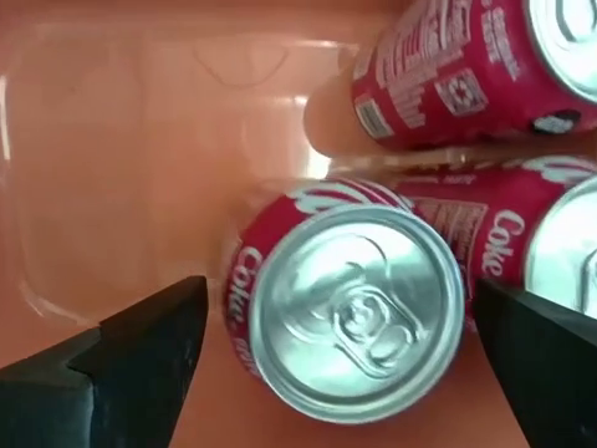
**Question:** Let me know how far beyond the point at <371, 289> the point at <213, 268> sits along the viewing direction. No need to be exact.
**Answer:** approx. 11 cm

**Question:** Let me know how far beyond the point at <330, 340> the point at <404, 138> sits along the viewing direction. No need to be exact.
**Answer:** approx. 8 cm

**Question:** Let me know how far beyond the point at <556, 35> the point at <399, 146> sits along the viewing direction. No need to be exact.
**Answer:** approx. 9 cm

